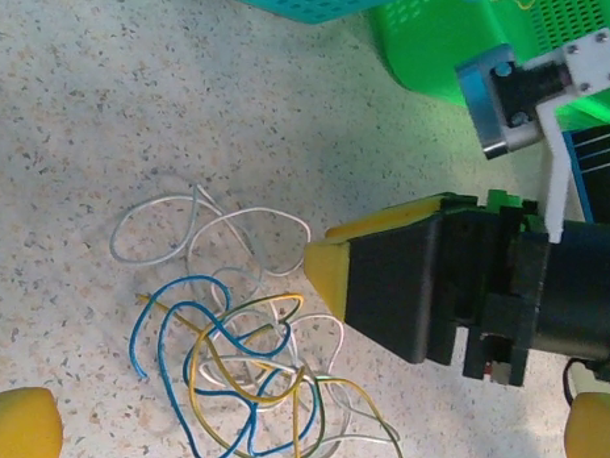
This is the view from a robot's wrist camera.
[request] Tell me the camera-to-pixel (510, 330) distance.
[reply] 7.0 inches
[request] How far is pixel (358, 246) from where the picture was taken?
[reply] 8.1 inches
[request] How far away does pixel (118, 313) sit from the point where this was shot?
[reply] 8.2 inches
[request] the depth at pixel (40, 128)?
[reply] 8.0 inches
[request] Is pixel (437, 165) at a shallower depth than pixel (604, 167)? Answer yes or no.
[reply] yes
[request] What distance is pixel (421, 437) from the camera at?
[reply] 12.5 inches
